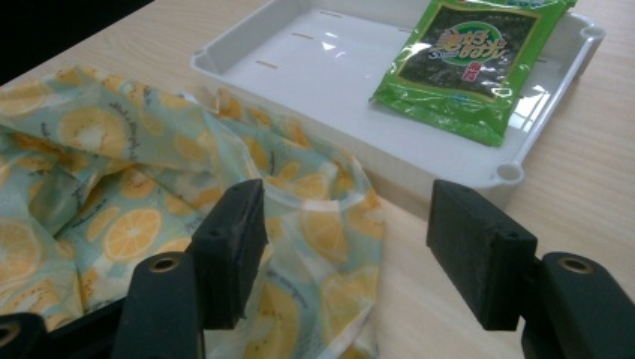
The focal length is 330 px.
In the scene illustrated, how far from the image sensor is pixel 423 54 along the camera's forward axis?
11.37 inches

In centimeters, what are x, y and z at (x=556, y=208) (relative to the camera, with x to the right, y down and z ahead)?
(15.9, 1.9, 21.4)

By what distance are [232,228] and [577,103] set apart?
1.012 feet

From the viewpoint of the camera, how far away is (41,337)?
5.4cm

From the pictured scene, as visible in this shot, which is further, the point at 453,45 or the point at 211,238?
the point at 453,45

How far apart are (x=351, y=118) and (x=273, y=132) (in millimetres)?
71

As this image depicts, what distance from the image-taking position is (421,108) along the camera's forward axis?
0.891 feet

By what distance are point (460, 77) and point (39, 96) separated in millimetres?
324

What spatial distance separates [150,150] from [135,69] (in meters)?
0.24

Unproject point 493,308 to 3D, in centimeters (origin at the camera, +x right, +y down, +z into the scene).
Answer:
(4.0, 2.9, 7.2)

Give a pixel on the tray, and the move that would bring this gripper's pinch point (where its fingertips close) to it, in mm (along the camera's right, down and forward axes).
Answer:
[315, 83], offset (-10, -108, 221)

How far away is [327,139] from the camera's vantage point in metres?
0.24

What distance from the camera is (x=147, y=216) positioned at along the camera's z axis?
0.876 ft

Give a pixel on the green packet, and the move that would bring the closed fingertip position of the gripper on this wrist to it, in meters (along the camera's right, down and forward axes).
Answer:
[471,56], offset (0.121, -0.113, 0.160)

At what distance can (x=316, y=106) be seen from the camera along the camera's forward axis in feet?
1.02

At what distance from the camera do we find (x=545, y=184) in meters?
0.23

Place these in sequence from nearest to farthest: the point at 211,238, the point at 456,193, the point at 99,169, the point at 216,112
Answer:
the point at 211,238 < the point at 456,193 < the point at 99,169 < the point at 216,112

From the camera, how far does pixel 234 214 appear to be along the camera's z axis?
8.0cm
